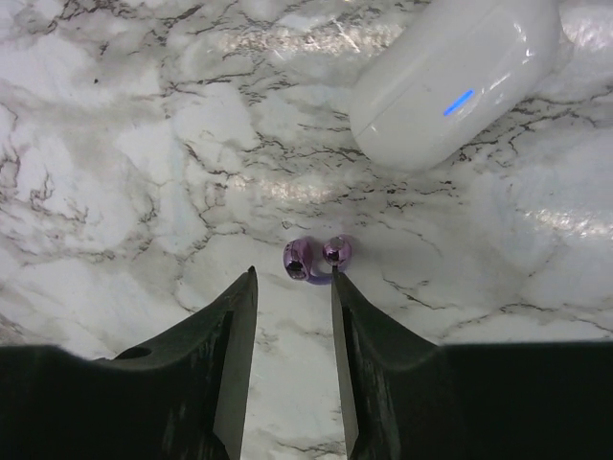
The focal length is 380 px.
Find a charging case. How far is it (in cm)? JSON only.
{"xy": [471, 57], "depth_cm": 10.5}
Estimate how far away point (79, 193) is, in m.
0.219
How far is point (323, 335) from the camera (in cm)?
19.3
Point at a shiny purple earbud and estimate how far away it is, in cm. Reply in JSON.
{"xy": [337, 249], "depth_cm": 16.4}
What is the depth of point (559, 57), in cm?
11.7
